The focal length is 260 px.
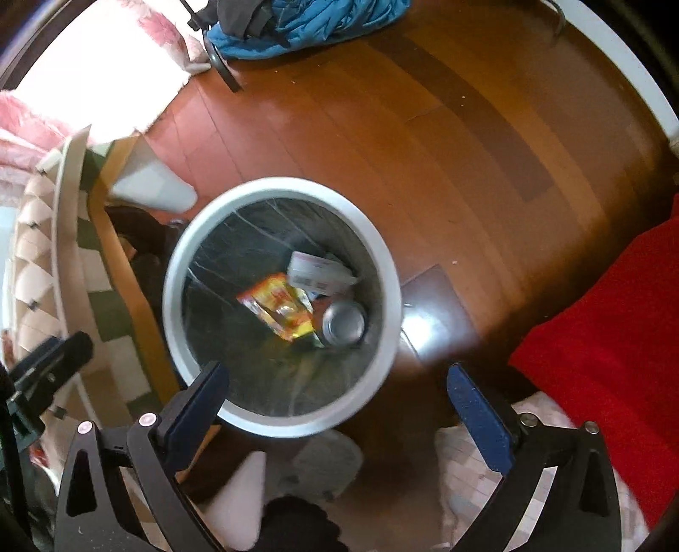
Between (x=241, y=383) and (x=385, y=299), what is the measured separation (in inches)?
8.05

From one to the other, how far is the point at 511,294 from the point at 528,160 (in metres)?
0.309

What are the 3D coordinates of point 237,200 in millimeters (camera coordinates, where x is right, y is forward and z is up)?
(-98, 232, 86)

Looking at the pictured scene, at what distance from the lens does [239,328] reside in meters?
0.345

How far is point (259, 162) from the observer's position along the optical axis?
531 mm

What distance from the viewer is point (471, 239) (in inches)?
17.40

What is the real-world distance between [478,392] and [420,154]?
506 mm

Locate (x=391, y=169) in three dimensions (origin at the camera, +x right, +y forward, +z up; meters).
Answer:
(0.106, 0.474, 0.236)

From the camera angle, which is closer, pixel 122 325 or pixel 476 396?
pixel 476 396

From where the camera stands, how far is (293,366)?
352 mm

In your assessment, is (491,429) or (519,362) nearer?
(491,429)

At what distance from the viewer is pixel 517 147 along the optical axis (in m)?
0.418

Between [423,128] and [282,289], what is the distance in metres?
0.440

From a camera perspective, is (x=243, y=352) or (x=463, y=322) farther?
(x=463, y=322)

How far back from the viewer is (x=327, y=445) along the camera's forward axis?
445 mm

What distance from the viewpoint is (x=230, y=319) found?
336 millimetres

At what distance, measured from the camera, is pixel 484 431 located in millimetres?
72

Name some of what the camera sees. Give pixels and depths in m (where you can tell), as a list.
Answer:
- red Coke can (344, 325): 0.325 m
- white paper wrapper (318, 270): 0.386 m
- red cloth (611, 323)
- orange snack bag (278, 308): 0.384 m
